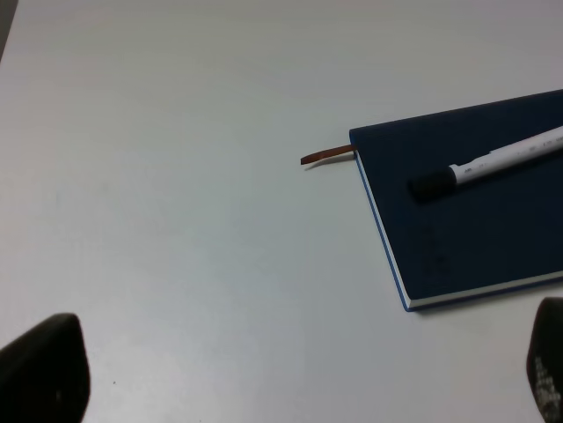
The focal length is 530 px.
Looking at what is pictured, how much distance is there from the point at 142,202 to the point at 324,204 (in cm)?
14.3

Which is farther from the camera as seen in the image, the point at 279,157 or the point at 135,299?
the point at 279,157

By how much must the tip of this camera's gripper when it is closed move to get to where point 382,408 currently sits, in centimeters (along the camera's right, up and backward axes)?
(5.6, -8.9, -20.8)

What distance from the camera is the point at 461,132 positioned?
423 millimetres

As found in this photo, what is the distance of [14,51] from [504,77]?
46.1 centimetres

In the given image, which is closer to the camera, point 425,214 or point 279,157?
point 425,214

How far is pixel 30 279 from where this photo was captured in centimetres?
39.2

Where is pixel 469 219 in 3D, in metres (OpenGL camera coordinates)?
(0.130, -0.004, -0.380)

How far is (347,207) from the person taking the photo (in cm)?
41.0

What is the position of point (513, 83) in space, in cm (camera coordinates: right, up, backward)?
(19.8, 11.4, -46.9)

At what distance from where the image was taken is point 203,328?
365 mm

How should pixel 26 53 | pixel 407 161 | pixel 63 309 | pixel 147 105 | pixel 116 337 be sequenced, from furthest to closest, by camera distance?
pixel 26 53
pixel 147 105
pixel 407 161
pixel 63 309
pixel 116 337

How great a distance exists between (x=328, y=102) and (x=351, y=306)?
0.191 meters

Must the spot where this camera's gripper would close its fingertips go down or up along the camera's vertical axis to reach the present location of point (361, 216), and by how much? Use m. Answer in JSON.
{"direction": "up", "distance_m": 0.029}

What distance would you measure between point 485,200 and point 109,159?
11.79 inches

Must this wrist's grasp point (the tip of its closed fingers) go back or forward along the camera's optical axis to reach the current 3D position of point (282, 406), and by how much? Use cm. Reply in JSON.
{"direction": "forward", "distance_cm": 21.1}

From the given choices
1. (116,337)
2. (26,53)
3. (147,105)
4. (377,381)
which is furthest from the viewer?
(26,53)

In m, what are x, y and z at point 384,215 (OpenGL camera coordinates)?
(0.071, 0.000, -0.386)

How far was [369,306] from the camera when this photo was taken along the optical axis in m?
0.367

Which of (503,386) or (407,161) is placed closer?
(503,386)

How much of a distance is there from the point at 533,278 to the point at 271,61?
0.294 metres

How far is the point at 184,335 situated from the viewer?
36.3 cm

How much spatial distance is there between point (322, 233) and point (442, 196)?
0.091 metres

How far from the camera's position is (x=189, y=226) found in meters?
0.409

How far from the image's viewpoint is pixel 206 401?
1.110ft

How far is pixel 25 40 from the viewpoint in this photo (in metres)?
0.533

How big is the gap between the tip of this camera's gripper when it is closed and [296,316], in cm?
24.5
